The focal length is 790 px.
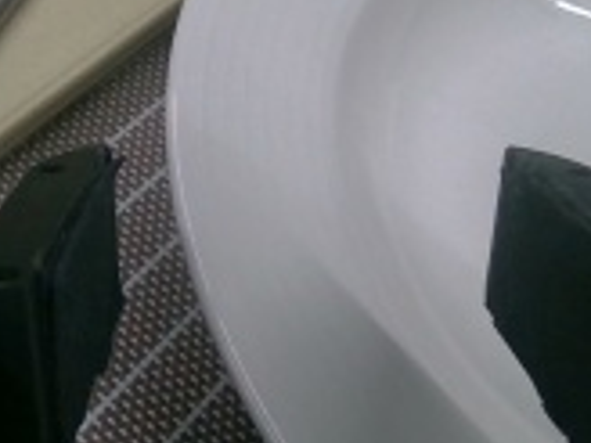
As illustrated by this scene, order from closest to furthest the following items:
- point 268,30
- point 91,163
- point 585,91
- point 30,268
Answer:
point 30,268 → point 91,163 → point 268,30 → point 585,91

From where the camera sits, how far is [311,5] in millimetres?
149

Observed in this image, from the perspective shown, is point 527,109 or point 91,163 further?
point 527,109

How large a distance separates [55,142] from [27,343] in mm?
96

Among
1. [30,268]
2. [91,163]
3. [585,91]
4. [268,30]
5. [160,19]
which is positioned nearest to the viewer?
[30,268]

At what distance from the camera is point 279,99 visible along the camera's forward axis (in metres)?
0.136

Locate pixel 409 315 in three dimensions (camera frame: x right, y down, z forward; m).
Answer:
(0.018, 0.015, 0.130)

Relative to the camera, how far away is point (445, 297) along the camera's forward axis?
0.484 ft

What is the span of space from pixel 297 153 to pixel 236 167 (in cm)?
1.3

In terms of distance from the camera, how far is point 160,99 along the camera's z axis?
0.170 metres

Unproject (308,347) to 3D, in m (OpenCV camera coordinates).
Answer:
(0.002, 0.018, 0.113)

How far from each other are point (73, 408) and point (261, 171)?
5.7 centimetres

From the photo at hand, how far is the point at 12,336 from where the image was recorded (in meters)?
0.069

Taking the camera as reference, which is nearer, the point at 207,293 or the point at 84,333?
the point at 84,333

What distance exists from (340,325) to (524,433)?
3.7 centimetres

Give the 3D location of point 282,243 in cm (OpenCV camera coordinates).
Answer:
(-0.2, 0.3, 12.1)

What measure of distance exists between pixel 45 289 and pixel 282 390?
0.044 meters

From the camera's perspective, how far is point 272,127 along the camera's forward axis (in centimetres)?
13.2

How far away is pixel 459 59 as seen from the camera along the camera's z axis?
17.8 centimetres

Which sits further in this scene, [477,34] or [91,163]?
[477,34]

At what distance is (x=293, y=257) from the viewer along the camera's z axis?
0.121 metres

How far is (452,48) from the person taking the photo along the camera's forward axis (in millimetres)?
178

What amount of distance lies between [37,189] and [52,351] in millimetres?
22
